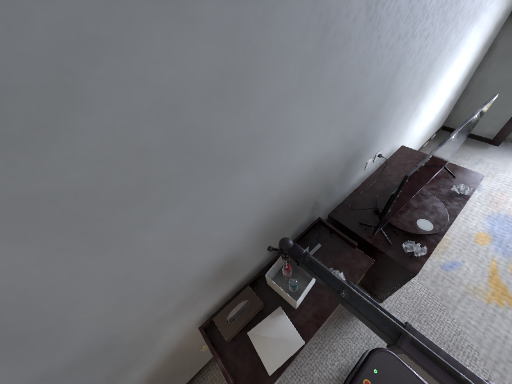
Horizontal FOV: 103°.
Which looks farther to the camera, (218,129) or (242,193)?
(242,193)

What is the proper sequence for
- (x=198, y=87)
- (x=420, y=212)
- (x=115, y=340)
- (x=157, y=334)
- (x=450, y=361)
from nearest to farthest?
(x=198, y=87) → (x=450, y=361) → (x=115, y=340) → (x=157, y=334) → (x=420, y=212)

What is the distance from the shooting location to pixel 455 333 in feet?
5.375

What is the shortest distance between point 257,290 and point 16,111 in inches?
50.25

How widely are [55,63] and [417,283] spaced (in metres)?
2.638

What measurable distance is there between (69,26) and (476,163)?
13.286ft

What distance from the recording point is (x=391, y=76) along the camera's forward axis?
44.74 inches

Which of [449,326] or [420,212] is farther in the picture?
[449,326]

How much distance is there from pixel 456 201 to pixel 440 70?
3.521ft

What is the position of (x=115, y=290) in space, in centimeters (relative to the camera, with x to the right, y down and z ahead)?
(-44.6, 31.3, 64.8)

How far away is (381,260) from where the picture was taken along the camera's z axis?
1.434 m

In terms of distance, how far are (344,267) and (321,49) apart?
3.915 feet

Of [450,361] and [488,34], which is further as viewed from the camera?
[488,34]

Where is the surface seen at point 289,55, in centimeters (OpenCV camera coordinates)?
(10.1, -41.0, 61.2)

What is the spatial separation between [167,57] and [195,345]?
62.01 inches

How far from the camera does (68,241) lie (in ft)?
1.569

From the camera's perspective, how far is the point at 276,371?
1.020 metres

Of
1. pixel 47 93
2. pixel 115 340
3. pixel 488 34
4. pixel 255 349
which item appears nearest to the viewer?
pixel 47 93

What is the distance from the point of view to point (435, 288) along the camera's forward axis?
1.859m

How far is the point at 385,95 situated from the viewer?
1217 millimetres

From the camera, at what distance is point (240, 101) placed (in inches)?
23.01

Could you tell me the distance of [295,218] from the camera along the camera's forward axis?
1304 millimetres

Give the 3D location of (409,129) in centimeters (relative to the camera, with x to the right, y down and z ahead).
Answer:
(151.7, -61.8, 201.5)
